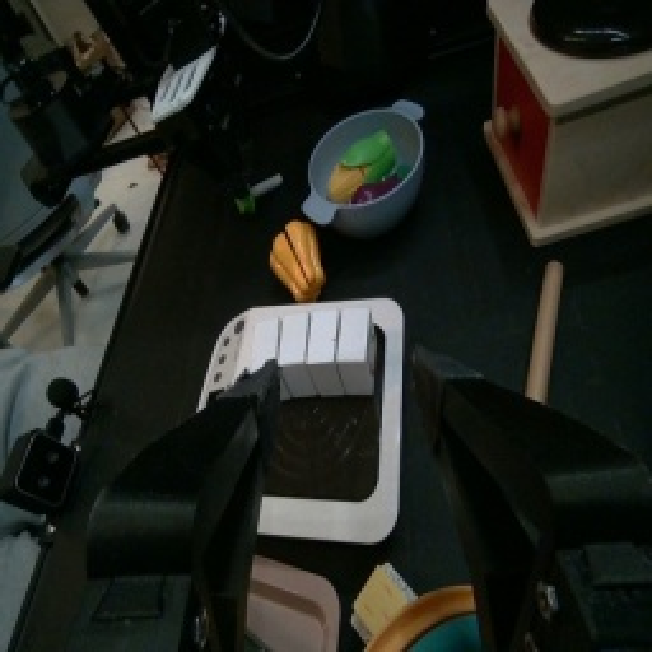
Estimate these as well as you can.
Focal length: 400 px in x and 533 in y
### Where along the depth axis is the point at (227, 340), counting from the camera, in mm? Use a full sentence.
Measured from the camera, the point at (227, 340) is 379 millimeters away.

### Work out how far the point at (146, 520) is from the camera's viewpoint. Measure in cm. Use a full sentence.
The point at (146, 520) is at a depth of 7.0 centimeters.

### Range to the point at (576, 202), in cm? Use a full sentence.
The point at (576, 202) sits 34.2 centimeters from the camera.

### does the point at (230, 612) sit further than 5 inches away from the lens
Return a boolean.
False

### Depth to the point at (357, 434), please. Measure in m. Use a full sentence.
Looking through the camera, the point at (357, 434) is about 0.294 meters away.

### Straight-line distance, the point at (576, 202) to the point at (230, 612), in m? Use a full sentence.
Between the point at (576, 202) and the point at (230, 612), the distance is 0.366 meters.

